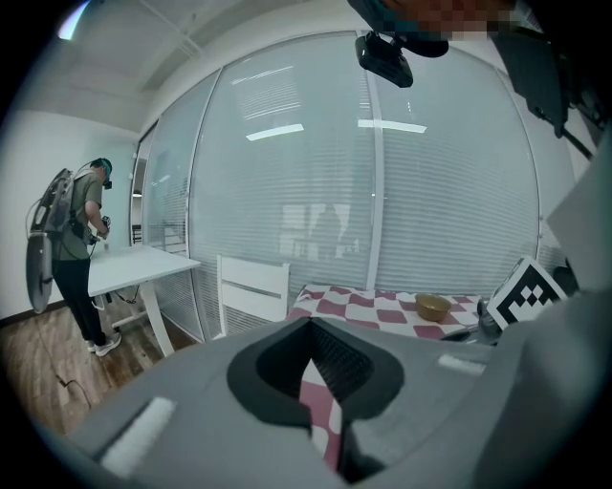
The camera is separated from pixel x=342, y=133 by 18.6 in.
Taking depth into account, pixel x=373, y=239 and pixel x=360, y=304 are 9.1 in apart.
Of pixel x=360, y=304 and pixel x=373, y=239, the one in front from the camera's view is pixel x=360, y=304.
Of the pair pixel x=381, y=317 and pixel x=284, y=147, the one farther out is pixel x=284, y=147.
The Euclidean distance from pixel x=284, y=147 to pixel x=438, y=266 measures 31.1 in.
The direct distance between pixel x=342, y=133 and pixel x=353, y=182 works out to 8.4 in.
The distance between the lens and pixel x=438, y=266 is 17.4 in.
In this image, the depth of pixel x=353, y=182 is roughly 19.3 in.
